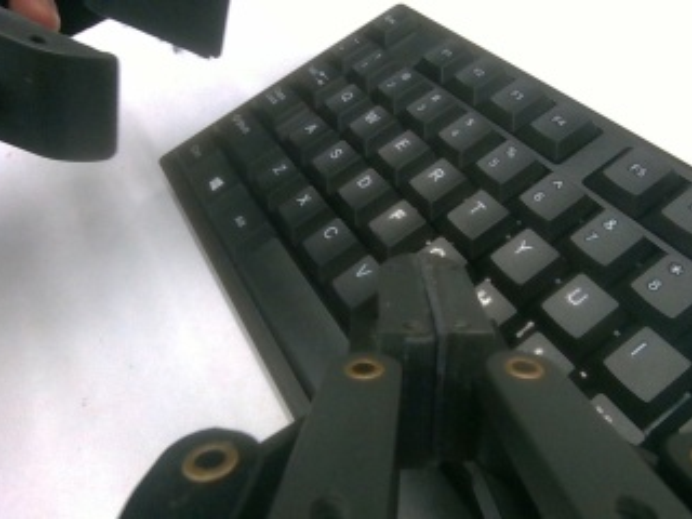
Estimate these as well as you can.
Who's farther from the camera here, pixel column 362, row 293 or pixel column 507, row 494? -> Pixel column 362, row 293 sits farther back.
Depth estimate for pixel column 370, row 267, please. Report lengths in millimetres. Roughly is fine. -> 135 millimeters or so.
Which of pixel column 576, row 42 and pixel column 511, row 197 is at the greater distance from the camera? -> The farther one is pixel column 576, row 42.
What's the z-distance of pixel column 690, row 145 from the camera? Report lengths in millimetres. Roughly is fine. -> Maybe 151 millimeters.
